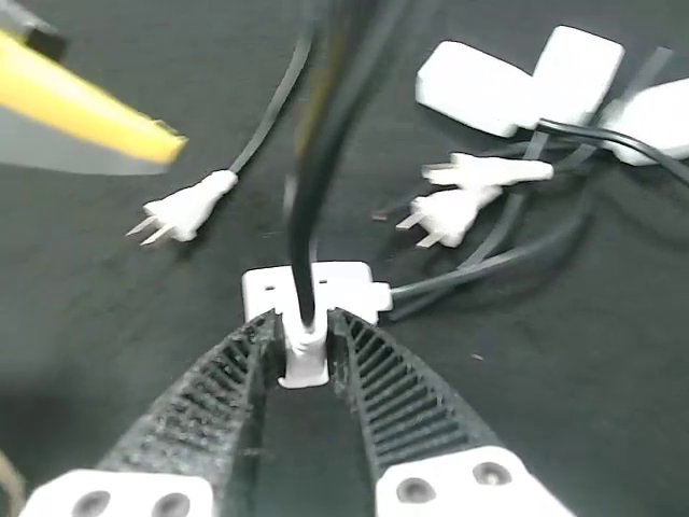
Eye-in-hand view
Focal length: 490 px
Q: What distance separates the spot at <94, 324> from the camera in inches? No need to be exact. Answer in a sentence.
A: That's 8 inches.
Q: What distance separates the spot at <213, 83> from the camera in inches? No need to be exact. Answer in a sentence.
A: That's 10 inches.
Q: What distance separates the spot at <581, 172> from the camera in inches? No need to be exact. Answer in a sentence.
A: That's 9 inches.
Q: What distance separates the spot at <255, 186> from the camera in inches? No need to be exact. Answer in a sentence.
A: That's 9 inches.
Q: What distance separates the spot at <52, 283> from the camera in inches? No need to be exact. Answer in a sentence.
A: That's 8 inches.
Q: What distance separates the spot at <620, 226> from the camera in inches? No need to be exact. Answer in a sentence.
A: That's 9 inches.
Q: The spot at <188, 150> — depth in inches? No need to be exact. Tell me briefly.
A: Roughly 9 inches from the viewpoint.
